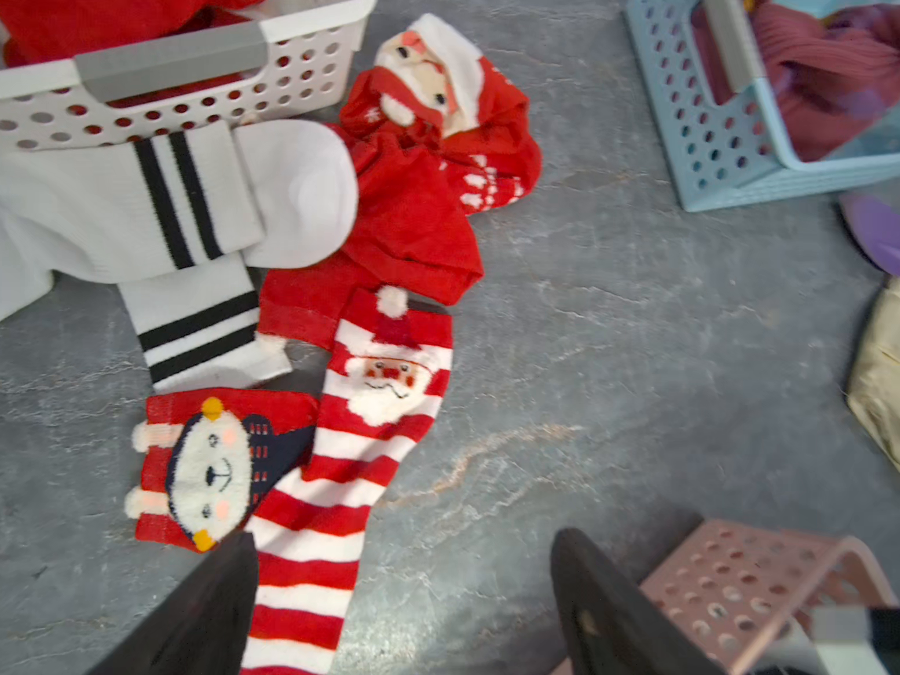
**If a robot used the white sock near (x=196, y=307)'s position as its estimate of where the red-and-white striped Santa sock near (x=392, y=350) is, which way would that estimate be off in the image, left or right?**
left

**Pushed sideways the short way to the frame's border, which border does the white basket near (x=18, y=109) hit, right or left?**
left

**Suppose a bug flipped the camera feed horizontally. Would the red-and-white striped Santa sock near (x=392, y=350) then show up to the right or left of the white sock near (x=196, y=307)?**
left

